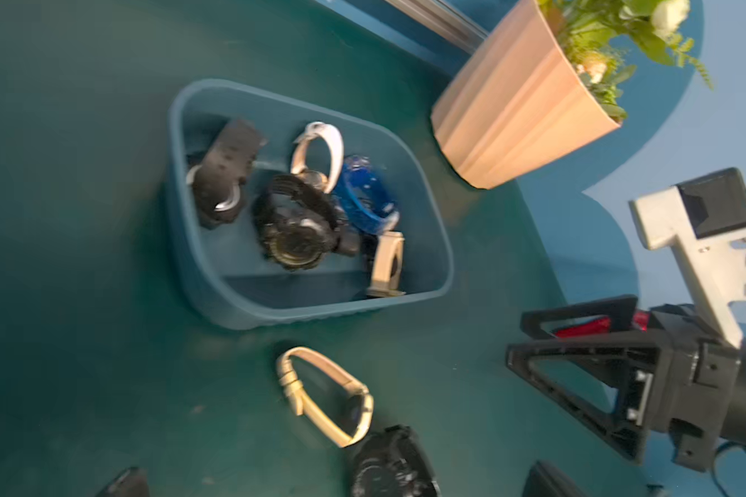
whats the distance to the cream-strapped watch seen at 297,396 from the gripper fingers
The distance separating the cream-strapped watch seen at 297,396 from the fingertips is 17 centimeters.

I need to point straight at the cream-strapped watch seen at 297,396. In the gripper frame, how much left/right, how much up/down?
The in-plane displacement from the gripper axis to the cream-strapped watch seen at 297,396 amounts to 3 centimeters left and 11 centimeters down.

